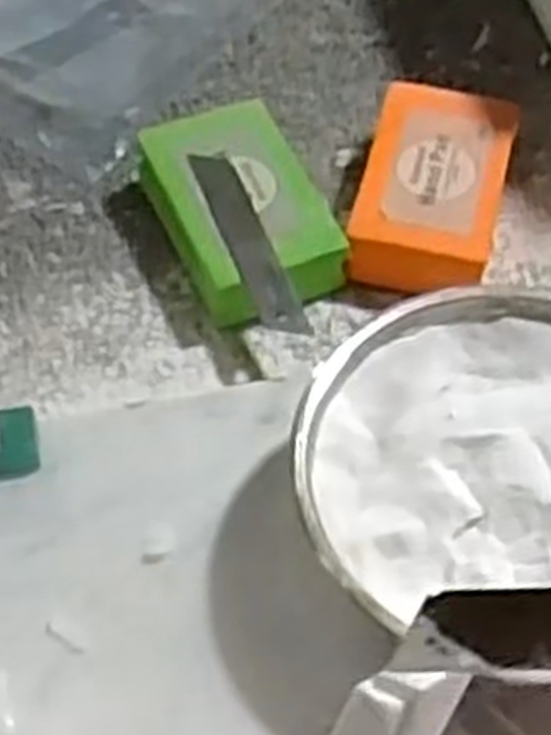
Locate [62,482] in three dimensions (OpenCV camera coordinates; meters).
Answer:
(-0.081, 0.044, 0.460)

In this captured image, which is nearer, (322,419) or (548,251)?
(322,419)

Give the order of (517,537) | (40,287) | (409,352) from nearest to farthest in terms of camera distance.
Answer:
1. (517,537)
2. (409,352)
3. (40,287)

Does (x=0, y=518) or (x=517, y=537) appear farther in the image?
(x=0, y=518)

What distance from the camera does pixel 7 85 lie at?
1.946 feet

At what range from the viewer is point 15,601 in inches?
17.01

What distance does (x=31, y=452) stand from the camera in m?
0.462

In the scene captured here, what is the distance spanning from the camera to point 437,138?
53.6 cm

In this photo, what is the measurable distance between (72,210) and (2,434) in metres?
0.130

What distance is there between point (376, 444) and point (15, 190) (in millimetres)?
227

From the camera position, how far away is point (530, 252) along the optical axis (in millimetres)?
540

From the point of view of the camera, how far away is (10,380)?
49.6 cm

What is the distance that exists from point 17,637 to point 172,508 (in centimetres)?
7.4

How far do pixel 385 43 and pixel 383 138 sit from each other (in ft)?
0.335

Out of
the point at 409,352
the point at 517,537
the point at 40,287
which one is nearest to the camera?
the point at 517,537

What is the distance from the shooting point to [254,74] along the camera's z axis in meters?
0.603

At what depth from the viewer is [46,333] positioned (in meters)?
0.510

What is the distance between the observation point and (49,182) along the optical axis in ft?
1.826

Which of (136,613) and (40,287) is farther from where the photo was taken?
(40,287)

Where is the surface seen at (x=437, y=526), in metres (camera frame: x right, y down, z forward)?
(0.054, 0.053, 0.404)

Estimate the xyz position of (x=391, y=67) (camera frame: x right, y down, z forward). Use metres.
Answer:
(0.056, -0.145, 0.608)

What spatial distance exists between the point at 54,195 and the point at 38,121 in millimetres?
48

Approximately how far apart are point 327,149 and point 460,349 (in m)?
0.159
